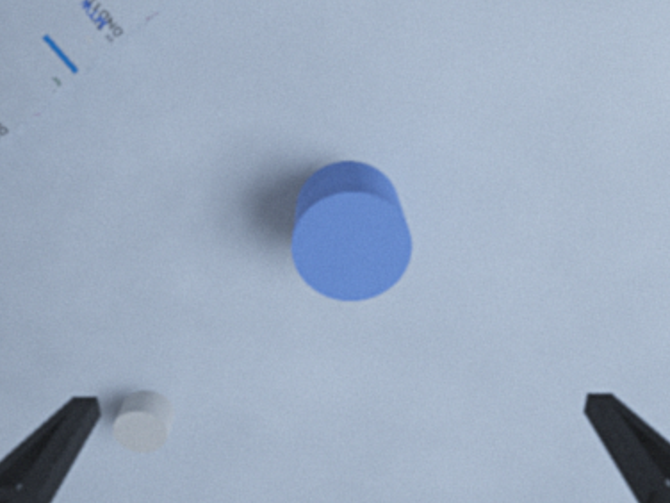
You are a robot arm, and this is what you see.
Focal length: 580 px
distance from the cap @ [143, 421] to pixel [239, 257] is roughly 0.084 m
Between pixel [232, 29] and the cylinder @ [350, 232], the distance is 0.078 m.
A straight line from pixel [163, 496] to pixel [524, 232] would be 0.211 m long.
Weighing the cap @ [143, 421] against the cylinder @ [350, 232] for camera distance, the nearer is the cylinder.
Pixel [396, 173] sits 0.214 m from the camera.
